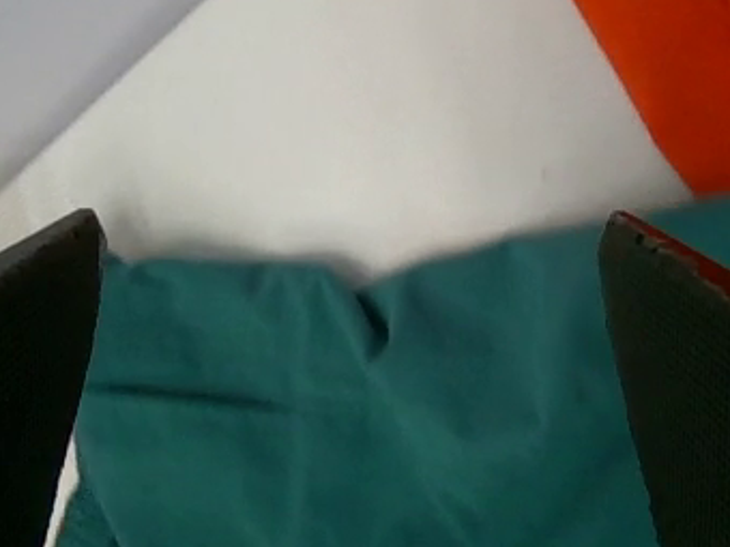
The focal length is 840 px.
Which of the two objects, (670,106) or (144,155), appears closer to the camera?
(670,106)

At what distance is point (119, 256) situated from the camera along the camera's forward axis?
521 millimetres

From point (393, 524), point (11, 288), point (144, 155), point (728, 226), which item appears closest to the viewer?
point (11, 288)

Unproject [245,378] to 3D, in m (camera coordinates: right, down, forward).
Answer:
(-0.060, 0.052, 0.423)

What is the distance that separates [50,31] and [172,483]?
24.1 centimetres

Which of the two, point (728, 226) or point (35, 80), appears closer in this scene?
point (728, 226)

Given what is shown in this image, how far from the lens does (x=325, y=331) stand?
39.3 centimetres

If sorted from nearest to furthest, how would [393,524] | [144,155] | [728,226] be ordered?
[728,226] → [393,524] → [144,155]

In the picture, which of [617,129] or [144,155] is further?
[144,155]

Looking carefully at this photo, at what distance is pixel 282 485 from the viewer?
404 millimetres

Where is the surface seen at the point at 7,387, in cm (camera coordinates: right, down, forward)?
(-4.3, 1.3, 10.0)

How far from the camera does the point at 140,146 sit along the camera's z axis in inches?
19.69

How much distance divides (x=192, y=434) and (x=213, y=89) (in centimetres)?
18.9

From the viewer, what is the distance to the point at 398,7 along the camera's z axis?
38.6 cm

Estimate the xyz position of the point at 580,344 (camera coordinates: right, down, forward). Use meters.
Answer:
(0.077, 0.025, 0.307)

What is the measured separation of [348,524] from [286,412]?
0.060 m

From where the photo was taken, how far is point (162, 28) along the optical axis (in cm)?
39.7

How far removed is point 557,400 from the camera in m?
0.311

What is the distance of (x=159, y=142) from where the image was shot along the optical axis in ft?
1.635

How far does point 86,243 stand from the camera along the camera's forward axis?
4.99 inches

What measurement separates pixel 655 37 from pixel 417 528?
0.698 ft

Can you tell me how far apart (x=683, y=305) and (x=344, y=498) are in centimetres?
29.0

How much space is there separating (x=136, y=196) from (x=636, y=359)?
0.439 metres
